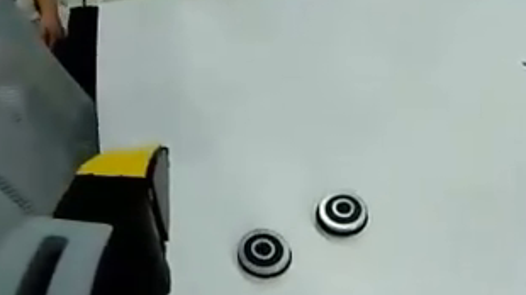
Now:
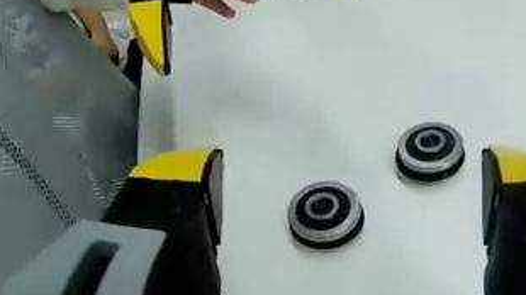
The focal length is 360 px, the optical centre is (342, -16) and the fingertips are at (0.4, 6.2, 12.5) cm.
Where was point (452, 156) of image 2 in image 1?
[359, 221]
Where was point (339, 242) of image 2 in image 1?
[276, 274]
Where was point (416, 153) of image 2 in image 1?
[332, 216]
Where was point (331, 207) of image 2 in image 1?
[270, 250]
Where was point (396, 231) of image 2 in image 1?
[315, 270]
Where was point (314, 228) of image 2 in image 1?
[257, 264]
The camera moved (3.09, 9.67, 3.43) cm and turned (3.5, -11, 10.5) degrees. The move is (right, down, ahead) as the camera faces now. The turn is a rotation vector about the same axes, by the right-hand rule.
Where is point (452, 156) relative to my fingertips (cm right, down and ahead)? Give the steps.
In image 1: (359, 221)
Lens distortion: too large to triangulate
Estimated depth ≈ 19.1 cm
Right of the camera ≈ 6.6 cm
Down from the camera ≈ 10.3 cm
Offset = (right, down, depth) - fingertips = (6.6, 10.3, 19.1) - (0.4, 6.2, 12.5) = (6.2, 4.1, 6.6) cm
Would the fingertips close on that exact spot? no
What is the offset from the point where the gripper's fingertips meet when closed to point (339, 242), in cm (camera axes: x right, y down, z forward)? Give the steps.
In image 1: (276, 274)
Lens distortion: too large to triangulate
Estimated depth ≈ 15.7 cm
Right of the camera ≈ -0.1 cm
Down from the camera ≈ 13.9 cm
Offset = (right, down, depth) - fingertips = (-0.1, 13.9, 15.7) - (0.4, 6.2, 12.5) = (-0.5, 7.7, 3.2) cm
Would the fingertips close on that exact spot? no
